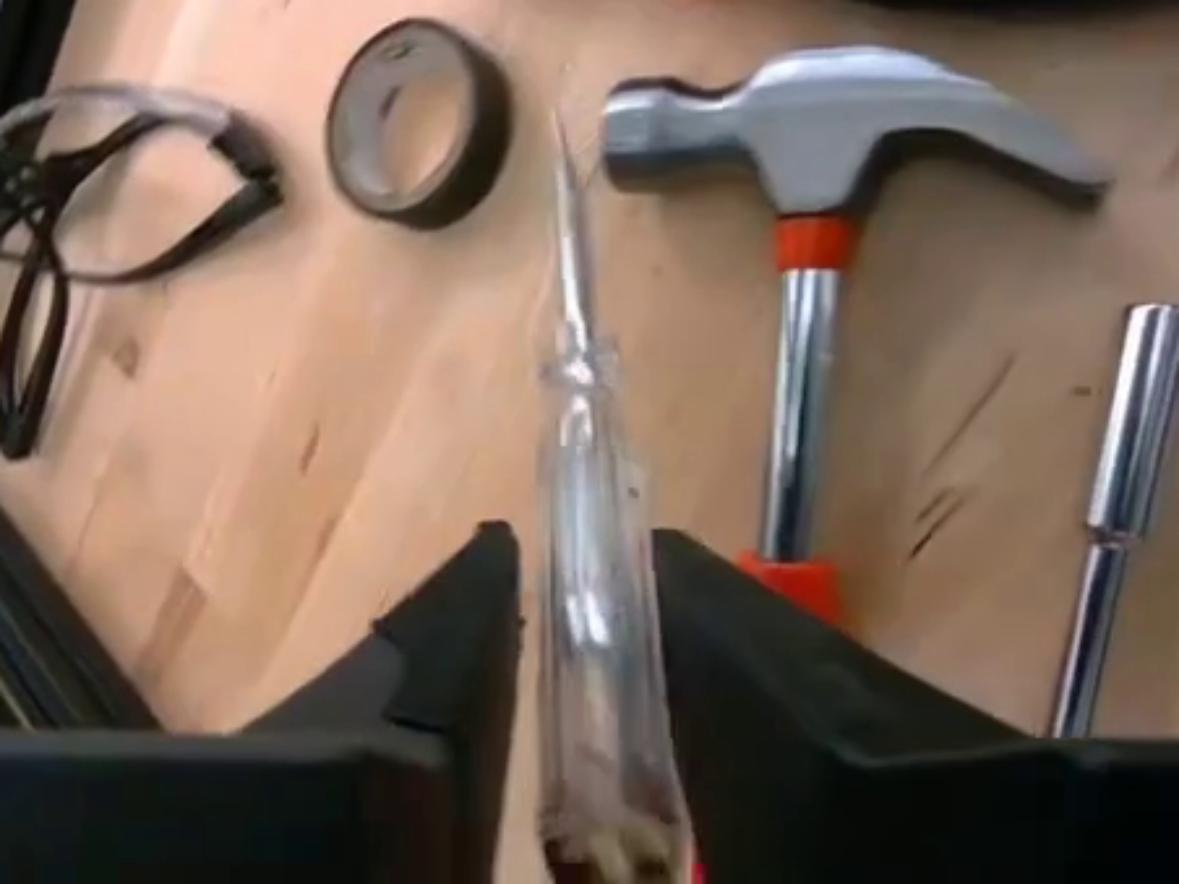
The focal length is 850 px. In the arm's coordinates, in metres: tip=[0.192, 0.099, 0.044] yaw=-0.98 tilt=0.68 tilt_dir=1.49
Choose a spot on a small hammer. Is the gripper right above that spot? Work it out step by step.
Small hammer: at (843, 110)
Where the gripper would land: (721, 536)
Offset right in the image ≈ 0.027 m
Offset up in the image ≈ 0.070 m
Image right, in the arm's axes = (cos(yaw), sin(yaw)) = (cos(-0.98), sin(-0.98)) = (0.557, -0.830)
Image up, in the arm's axes = (-sin(yaw), cos(yaw)) = (0.830, 0.557)
Move = offset right × image right + offset up × image up = 0.027 × (0.557, -0.830) + 0.070 × (0.830, 0.557) = (0.073, 0.017) m
New position = tip + move = (0.192, 0.099) + (0.073, 0.017) = (0.265, 0.116) m
Distance to move = √(0.073² + 0.017²) = 0.075 m
Lined up (within 0.02 m)? 0.075 ≥ 0.02, so no
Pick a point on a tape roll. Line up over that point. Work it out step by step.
Tape roll: at (421, 50)
Where the gripper would land: (721, 536)
Offset right in the image ≈ -0.063 m
Offset up in the image ≈ 0.107 m
Image right, in the arm's axes = (cos(yaw), sin(yaw)) = (cos(-0.98), sin(-0.98)) = (0.557, -0.830)
Image up, in the arm's axes = (-sin(yaw), cos(yaw)) = (0.830, 0.557)
Move = offset right × image right + offset up × image up = -0.063 × (0.557, -0.830) + 0.107 × (0.830, 0.557) = (0.054, 0.112) m
New position = tip + move = (0.192, 0.099) + (0.054, 0.112) = (0.246, 0.211) m
Distance to move = √(0.054² + 0.112²) = 0.124 m
Already lined up (within 0.02 m)? 0.124 ≥ 0.02, so no
